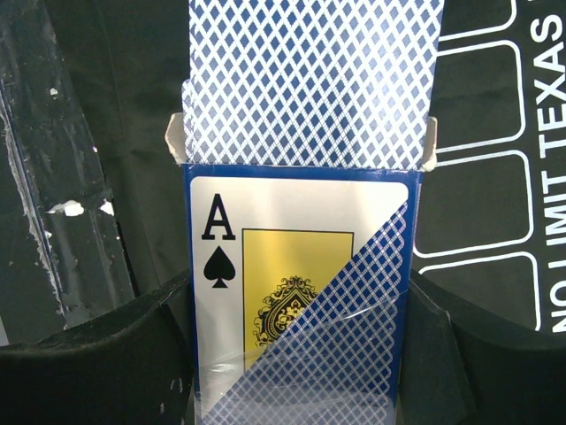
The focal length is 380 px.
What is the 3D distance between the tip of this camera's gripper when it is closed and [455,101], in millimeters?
201

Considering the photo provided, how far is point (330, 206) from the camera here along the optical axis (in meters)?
0.105

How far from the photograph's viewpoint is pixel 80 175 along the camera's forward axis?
31.3 cm

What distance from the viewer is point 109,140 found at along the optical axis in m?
0.305

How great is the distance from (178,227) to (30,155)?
130 mm

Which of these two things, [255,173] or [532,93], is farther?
[532,93]

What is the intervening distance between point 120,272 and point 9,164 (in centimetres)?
12.0

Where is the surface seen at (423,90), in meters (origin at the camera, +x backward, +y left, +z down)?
(-0.099, -0.037, -0.032)

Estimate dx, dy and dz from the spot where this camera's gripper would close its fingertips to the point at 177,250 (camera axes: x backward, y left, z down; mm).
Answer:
(-162, 91, 10)

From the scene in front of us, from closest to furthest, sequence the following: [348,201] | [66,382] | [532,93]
1. [66,382]
2. [348,201]
3. [532,93]

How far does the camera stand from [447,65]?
27.1 centimetres

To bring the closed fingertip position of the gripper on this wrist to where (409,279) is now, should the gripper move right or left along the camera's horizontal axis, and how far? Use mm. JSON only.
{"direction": "right", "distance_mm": 31}

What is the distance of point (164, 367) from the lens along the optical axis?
4.01 inches

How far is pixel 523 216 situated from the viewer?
0.281m

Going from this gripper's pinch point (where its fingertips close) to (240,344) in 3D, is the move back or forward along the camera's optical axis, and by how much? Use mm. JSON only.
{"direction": "back", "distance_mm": 34}

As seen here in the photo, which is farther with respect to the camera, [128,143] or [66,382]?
[128,143]

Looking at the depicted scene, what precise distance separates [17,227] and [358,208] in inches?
12.61

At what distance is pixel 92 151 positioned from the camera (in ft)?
1.013

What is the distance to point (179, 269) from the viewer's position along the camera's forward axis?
1.028 feet

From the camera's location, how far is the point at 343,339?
112mm

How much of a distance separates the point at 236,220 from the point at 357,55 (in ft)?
0.179

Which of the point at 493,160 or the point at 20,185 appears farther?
the point at 20,185

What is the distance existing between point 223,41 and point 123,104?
227 mm

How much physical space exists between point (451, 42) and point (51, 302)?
375 mm

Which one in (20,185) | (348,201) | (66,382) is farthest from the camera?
(20,185)

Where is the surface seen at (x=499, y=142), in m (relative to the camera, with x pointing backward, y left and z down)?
(-0.275, -0.161, -0.052)

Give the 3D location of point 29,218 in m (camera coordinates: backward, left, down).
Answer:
(-0.319, 0.204, 0.005)
